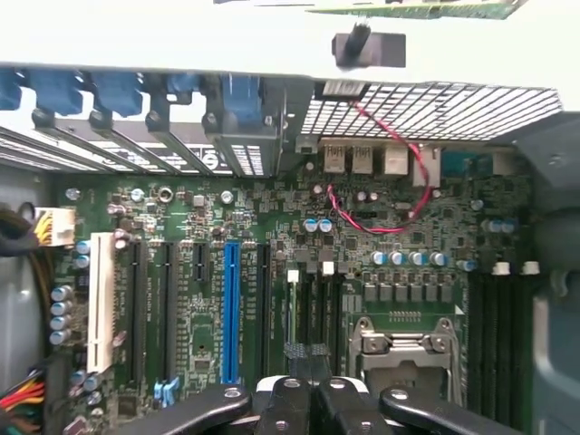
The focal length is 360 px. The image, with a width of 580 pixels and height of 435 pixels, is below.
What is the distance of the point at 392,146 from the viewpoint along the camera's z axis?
21.6 centimetres

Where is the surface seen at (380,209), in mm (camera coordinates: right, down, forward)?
(62, -8, 243)

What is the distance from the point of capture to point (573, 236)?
0.21 meters

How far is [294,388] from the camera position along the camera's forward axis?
96mm

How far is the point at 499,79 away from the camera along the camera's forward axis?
9.2 centimetres

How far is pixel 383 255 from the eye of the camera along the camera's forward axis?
234 millimetres

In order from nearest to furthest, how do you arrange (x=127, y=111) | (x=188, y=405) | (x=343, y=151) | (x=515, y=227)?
(x=188, y=405) < (x=127, y=111) < (x=343, y=151) < (x=515, y=227)

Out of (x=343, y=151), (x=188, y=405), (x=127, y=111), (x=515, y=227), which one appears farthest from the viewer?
(x=515, y=227)

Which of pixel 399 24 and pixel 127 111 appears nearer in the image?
pixel 399 24

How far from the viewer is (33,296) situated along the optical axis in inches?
8.74

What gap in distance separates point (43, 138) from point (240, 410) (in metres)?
0.14

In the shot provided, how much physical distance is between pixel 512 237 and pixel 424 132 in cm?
11.5

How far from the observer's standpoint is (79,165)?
0.20 metres

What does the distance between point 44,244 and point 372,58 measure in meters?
0.21

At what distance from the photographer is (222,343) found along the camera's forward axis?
0.23 meters

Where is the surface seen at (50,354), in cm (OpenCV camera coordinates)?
(-15.4, 8.6, 22.8)

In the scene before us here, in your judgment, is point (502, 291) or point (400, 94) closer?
point (400, 94)

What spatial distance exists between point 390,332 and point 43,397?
0.22m

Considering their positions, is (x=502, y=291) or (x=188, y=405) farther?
(x=502, y=291)

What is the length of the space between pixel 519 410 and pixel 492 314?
2.72 inches

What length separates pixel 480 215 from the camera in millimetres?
247

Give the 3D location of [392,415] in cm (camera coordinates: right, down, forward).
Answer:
(2.5, 4.8, 8.7)

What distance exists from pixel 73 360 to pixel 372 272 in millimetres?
203
